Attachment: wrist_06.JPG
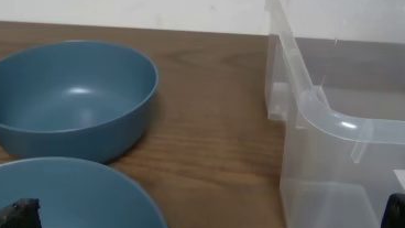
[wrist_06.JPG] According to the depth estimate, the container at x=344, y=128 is 18.9 cm from the camera.
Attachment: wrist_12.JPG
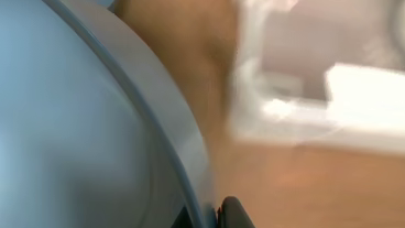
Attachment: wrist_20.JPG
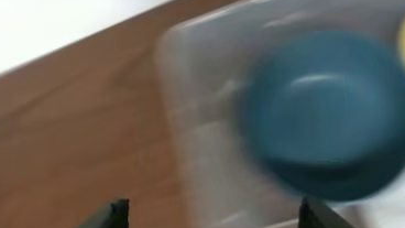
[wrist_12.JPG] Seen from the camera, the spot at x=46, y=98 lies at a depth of 13.4 cm.
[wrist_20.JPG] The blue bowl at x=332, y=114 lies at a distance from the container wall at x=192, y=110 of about 17.8 cm.
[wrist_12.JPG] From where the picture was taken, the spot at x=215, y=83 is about 39.2 cm away.
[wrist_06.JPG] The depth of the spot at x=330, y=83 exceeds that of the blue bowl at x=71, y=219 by 19.5 cm.
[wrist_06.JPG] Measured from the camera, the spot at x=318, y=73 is 45.6 cm away.
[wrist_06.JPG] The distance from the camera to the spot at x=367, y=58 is 44.2 cm.
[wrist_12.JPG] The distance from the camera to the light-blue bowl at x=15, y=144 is 14.2 cm.
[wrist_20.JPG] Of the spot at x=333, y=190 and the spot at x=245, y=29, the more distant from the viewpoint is the spot at x=245, y=29.
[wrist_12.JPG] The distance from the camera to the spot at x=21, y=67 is 13.0 cm.
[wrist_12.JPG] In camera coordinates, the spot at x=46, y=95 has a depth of 13.3 cm.
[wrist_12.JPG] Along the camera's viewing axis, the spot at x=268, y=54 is 41.2 cm out.
